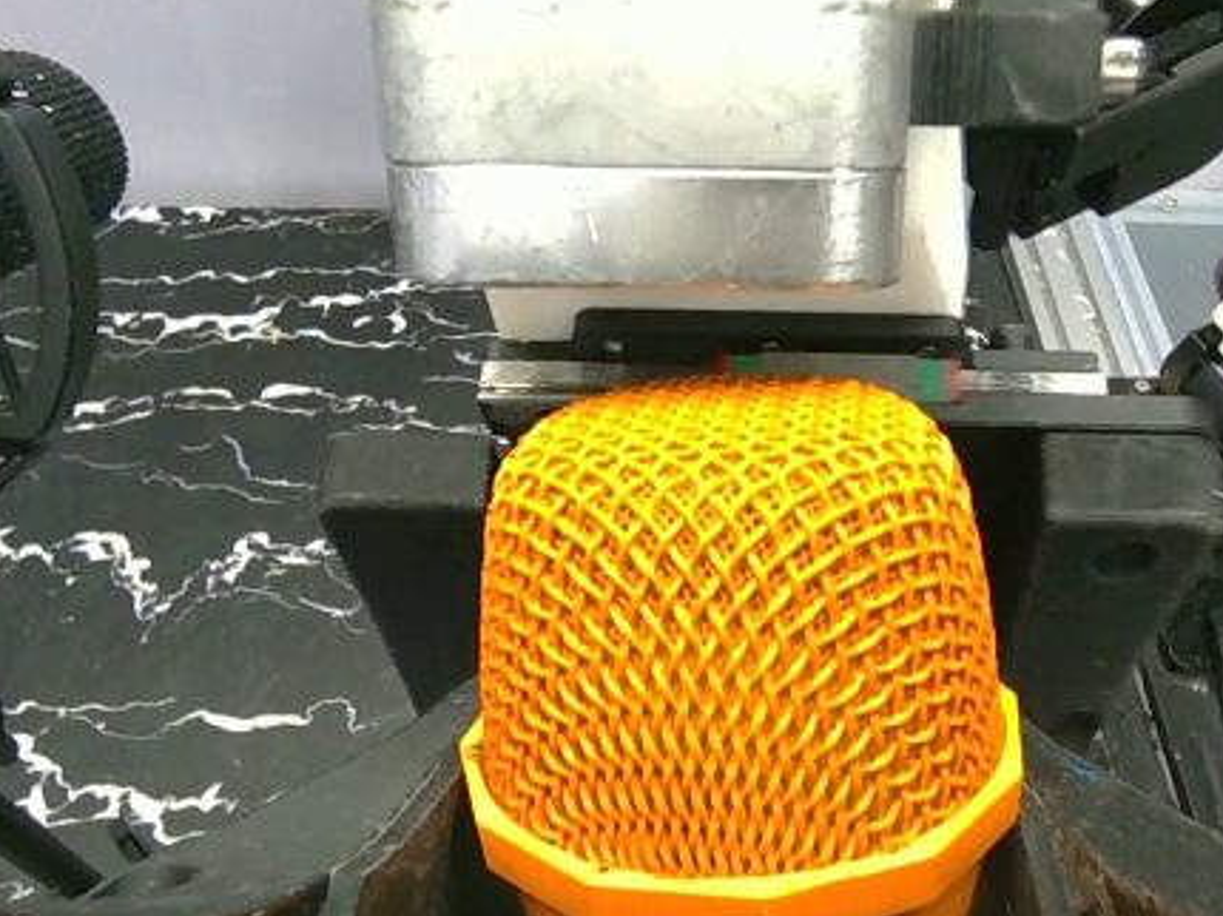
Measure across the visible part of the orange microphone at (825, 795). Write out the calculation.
Physical size ~ 4.6 cm
Edge pixels: (470, 795), (1019, 795)
Apparent size = 1019 - 470 = 549 px
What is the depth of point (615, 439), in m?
0.090
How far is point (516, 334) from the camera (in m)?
0.135
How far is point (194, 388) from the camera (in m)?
0.615
